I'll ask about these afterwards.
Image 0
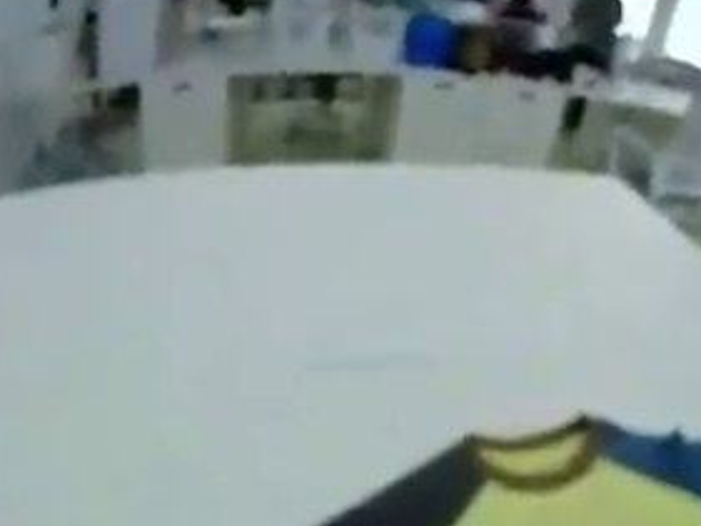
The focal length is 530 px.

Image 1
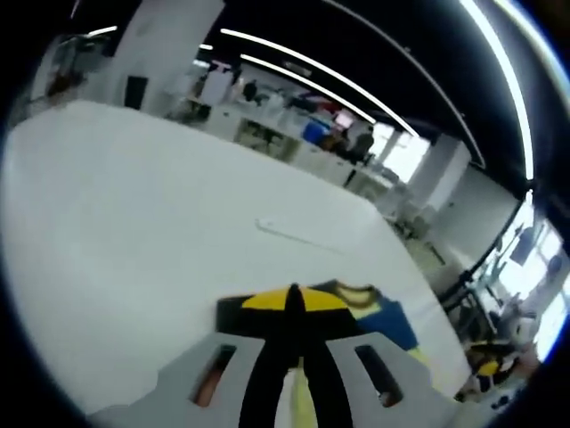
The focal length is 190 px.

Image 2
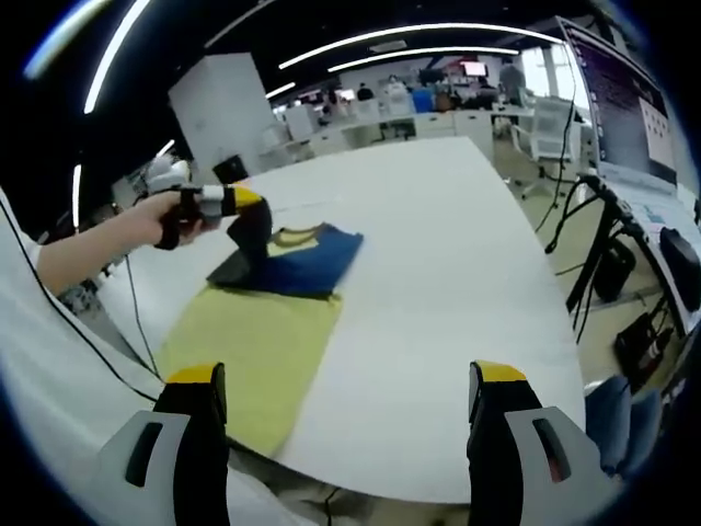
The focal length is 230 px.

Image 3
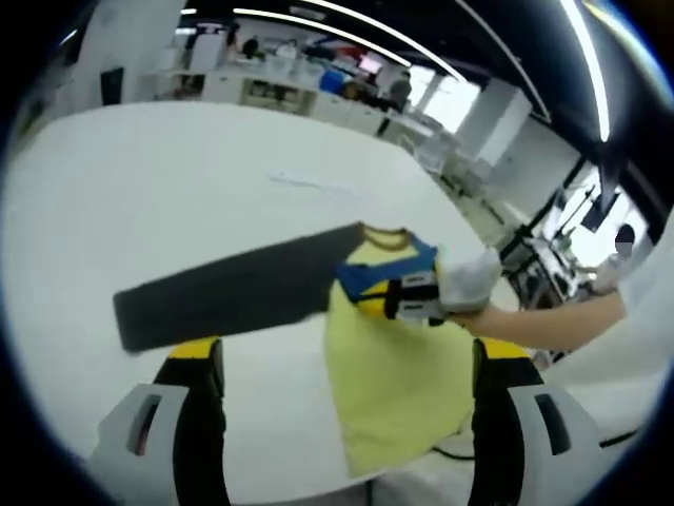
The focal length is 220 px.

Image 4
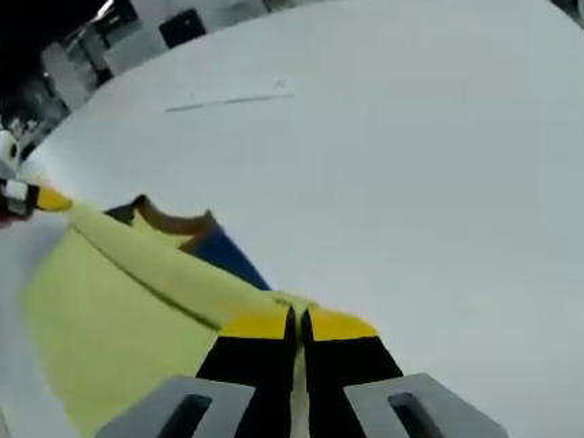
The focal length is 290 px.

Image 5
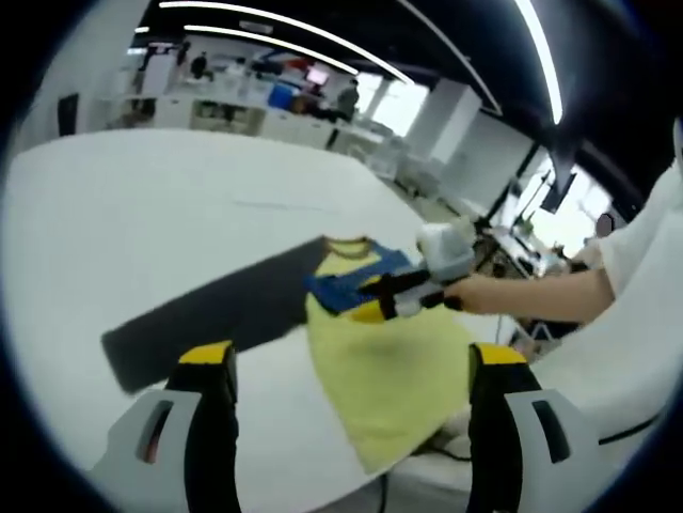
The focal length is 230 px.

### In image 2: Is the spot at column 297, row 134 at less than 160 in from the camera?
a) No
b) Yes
b

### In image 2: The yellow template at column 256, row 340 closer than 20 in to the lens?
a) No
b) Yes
b

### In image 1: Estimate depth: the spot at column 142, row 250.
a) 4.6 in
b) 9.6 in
b

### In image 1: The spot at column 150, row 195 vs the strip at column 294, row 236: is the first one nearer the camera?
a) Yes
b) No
a

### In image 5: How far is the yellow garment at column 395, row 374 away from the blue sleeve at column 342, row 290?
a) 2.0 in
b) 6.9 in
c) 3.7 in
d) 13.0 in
b

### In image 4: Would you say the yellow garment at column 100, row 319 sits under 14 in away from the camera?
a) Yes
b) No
a

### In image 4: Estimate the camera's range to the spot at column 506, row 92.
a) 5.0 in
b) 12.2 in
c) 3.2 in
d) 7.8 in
d

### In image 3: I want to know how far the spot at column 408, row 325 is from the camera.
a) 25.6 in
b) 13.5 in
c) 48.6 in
b

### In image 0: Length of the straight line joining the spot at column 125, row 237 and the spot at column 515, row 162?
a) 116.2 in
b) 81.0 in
b

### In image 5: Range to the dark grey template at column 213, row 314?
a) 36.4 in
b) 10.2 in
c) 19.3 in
b

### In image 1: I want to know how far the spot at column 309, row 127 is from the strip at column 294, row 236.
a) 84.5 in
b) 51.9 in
a

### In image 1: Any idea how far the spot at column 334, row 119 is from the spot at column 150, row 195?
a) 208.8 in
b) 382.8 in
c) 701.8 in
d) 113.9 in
a

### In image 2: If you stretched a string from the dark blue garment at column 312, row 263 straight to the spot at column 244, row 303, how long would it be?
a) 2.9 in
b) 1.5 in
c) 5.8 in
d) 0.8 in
c

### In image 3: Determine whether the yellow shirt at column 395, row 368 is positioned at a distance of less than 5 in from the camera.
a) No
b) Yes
a

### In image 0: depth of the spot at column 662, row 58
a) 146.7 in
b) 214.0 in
a

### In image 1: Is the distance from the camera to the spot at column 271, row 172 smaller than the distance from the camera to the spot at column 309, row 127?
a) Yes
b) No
a

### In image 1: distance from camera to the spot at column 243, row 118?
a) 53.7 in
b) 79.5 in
b

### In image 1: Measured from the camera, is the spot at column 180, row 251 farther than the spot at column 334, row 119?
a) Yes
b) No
b

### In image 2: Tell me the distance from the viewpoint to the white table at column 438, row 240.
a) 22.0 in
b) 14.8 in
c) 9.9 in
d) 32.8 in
b

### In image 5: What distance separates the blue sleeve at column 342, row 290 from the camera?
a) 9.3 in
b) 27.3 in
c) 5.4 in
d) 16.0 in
d

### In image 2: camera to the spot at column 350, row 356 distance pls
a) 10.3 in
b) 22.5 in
a

